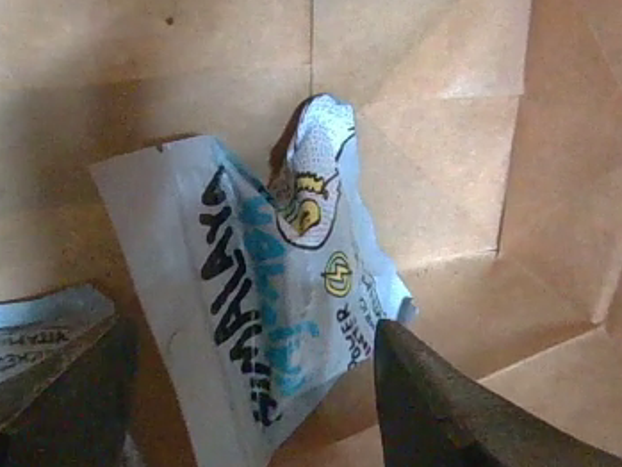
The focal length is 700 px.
Taking depth into account, what's the distance between pixel x=56, y=122 and pixel x=43, y=15 in centimetres? Number only.
2.6
Ranking pixel x=344, y=100 and pixel x=496, y=255 by distance from the camera, which comes out farther?
pixel x=496, y=255
Pixel x=2, y=309 — depth in centimetres? Number only.
18.4
Pixel x=43, y=15 vs pixel x=40, y=268: is the first one nearer the camera?
Yep.
